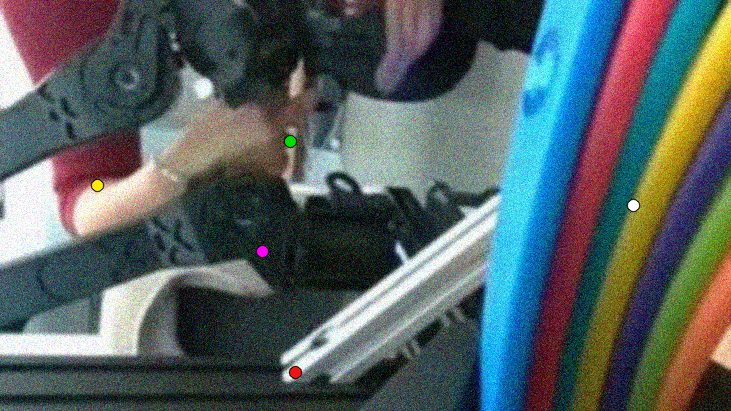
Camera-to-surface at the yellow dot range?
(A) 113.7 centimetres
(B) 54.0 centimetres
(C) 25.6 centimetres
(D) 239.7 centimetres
B
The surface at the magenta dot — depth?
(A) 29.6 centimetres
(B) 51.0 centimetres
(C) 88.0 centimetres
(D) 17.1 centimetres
B
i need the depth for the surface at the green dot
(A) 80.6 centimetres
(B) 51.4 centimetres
B
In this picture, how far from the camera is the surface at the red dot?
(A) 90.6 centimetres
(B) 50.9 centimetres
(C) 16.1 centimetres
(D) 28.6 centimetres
D
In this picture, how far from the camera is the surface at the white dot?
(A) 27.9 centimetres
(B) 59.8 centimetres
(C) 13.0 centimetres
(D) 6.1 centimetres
D
